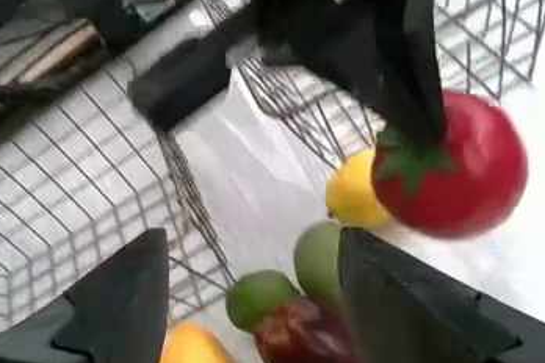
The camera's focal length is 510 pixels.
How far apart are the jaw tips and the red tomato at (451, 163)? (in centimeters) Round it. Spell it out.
fifteen centimetres
